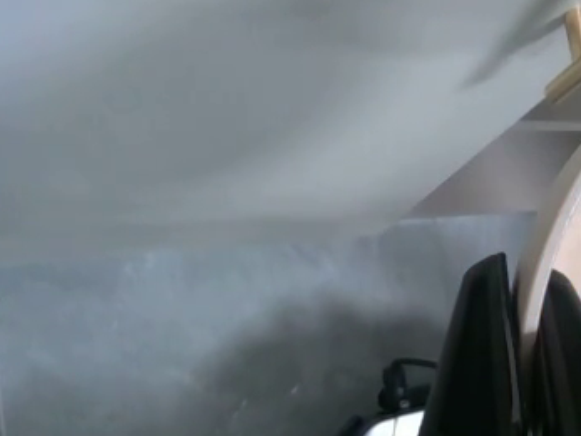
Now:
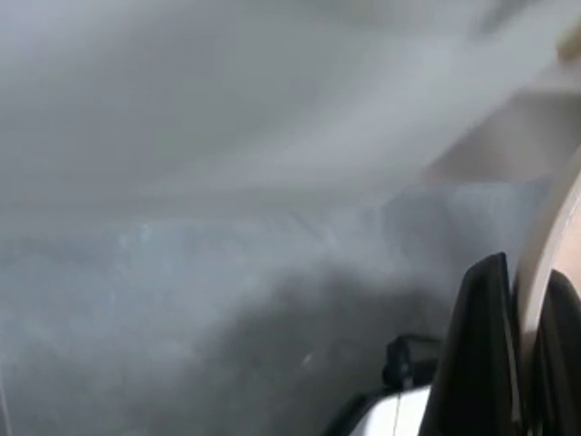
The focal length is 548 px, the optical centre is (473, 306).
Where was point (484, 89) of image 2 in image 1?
[479, 125]
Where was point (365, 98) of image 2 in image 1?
[370, 132]
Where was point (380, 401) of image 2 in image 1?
[377, 423]
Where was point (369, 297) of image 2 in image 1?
[365, 325]
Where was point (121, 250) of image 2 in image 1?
[124, 278]
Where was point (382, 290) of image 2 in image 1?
[378, 318]
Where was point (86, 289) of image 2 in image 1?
[88, 315]
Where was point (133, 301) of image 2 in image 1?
[134, 327]
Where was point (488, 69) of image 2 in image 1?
[482, 106]
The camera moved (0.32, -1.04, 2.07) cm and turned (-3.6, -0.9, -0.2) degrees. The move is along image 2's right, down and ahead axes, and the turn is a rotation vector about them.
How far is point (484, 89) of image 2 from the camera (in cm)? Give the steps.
Same point in image 1: (479, 125)
Lens distortion: small
With the camera's turn undone = (479, 125) rotated by (3.6, 0.9, 0.2) degrees = (489, 86)
Disparity in x = 489 - 484 = 5 px, too small to triangulate
Depth: about 34.6 cm
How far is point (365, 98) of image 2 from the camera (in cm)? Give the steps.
Same point in image 1: (370, 132)
Lens distortion: small
With the camera's turn undone = (370, 132) rotated by (3.6, 0.9, 0.2) degrees = (377, 93)
Disparity in x = 377 - 365 = 12 px
Pixels from centre = 377 - 473 = -96 px
Depth = (focal length * move right - pixels from centre * move ahead) / disparity = (548 * 0.32 - (-96) * 2.07) / 12 = (175.36 - (-198.72)) / 12 = 374.08 / 12 = 31.2 cm
